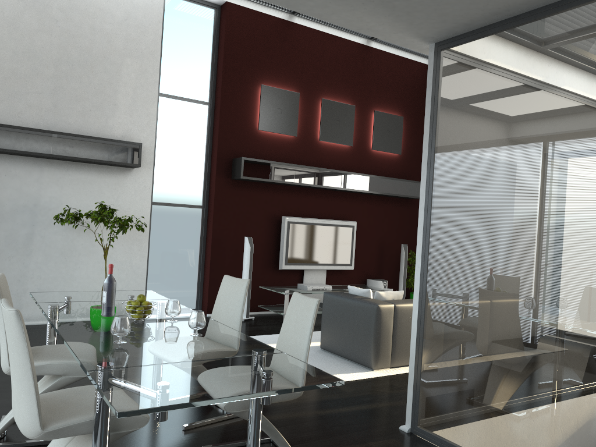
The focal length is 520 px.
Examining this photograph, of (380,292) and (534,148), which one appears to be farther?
(380,292)

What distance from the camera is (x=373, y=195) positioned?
8962mm

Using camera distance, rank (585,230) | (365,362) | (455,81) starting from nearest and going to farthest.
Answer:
(585,230), (455,81), (365,362)

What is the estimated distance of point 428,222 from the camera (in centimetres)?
354

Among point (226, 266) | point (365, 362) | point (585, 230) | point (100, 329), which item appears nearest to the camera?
point (585, 230)

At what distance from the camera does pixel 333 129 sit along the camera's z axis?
8.39 metres

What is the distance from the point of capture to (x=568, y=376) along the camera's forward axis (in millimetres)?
2679

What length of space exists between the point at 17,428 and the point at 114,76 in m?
4.62

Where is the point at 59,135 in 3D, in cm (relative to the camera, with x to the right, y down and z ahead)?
(-275, -102, 596)

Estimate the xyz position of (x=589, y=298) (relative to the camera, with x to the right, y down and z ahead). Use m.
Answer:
(1.47, 0.38, 2.61)

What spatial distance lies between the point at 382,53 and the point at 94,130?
16.6ft

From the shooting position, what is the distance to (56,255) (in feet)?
20.5

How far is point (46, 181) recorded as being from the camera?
618cm

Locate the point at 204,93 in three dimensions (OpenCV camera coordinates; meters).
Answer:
(-1.35, -1.87, 7.45)

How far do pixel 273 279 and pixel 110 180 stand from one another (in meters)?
2.79

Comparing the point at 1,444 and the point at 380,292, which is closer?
the point at 1,444

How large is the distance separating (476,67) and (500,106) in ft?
1.13

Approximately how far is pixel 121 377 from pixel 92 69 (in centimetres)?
538

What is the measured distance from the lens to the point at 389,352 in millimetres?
5099

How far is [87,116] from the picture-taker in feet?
21.0

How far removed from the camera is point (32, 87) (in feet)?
19.9

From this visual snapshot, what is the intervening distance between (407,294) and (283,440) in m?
6.86

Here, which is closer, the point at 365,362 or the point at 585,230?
the point at 585,230
